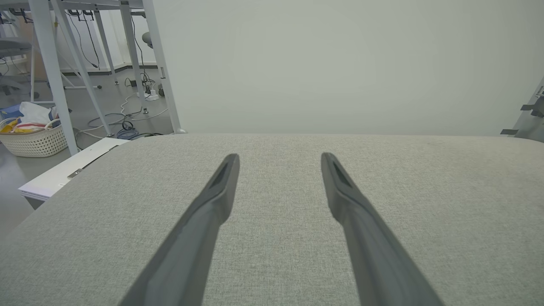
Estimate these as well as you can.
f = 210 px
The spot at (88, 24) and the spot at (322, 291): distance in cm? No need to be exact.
308 cm
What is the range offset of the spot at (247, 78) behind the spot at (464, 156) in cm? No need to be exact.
25 cm
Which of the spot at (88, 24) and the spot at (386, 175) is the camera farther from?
the spot at (88, 24)
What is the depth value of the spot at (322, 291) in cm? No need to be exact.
19 cm
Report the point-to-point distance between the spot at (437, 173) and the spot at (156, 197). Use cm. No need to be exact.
44 cm
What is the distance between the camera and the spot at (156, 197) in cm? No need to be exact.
29 cm
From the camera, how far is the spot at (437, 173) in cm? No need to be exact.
33 cm
